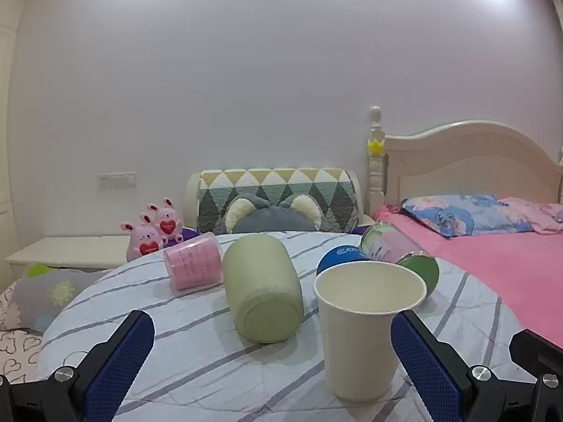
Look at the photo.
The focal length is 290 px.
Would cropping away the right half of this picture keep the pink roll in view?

yes

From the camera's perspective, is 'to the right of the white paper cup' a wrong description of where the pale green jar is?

yes

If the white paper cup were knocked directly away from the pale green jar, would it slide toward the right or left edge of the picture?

right

